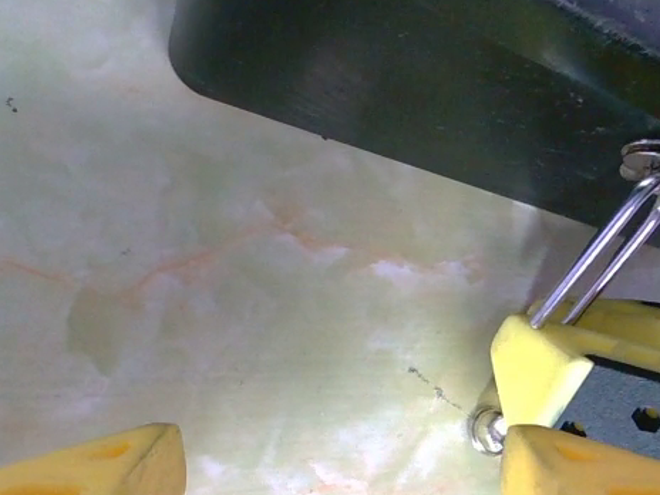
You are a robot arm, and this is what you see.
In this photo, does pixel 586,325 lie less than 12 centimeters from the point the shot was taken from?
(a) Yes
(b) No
b
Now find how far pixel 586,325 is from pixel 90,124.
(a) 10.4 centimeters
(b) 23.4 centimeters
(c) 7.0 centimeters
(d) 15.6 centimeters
d
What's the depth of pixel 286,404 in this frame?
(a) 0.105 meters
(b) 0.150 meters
b
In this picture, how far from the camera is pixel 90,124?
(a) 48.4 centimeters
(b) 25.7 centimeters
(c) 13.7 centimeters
c
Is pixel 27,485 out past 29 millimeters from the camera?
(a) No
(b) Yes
b
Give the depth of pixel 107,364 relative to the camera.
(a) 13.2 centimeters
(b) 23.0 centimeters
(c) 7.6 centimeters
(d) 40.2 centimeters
a
